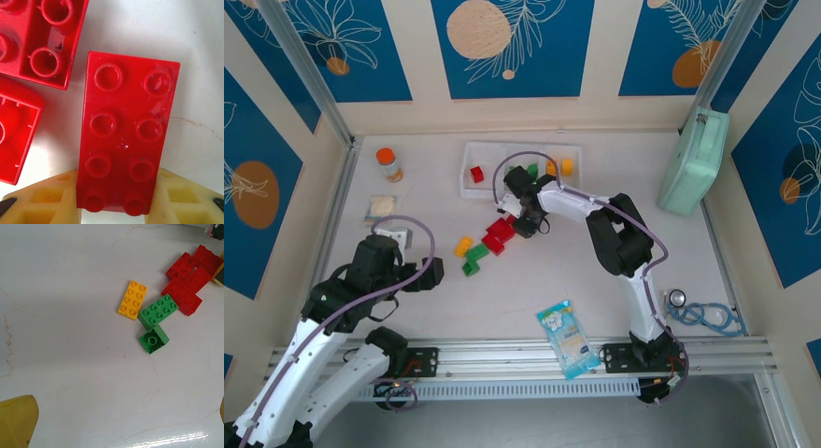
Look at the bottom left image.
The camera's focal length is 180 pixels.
how far sideways is the orange located at (132,299) from the tool tip
[millimeters] Number only. Use signs: + is right. Answer: +8
Compute the distance along the gripper's forward axis from the finger tips to the orange located at (132,299). [millimeters] Number only. Answer: 226
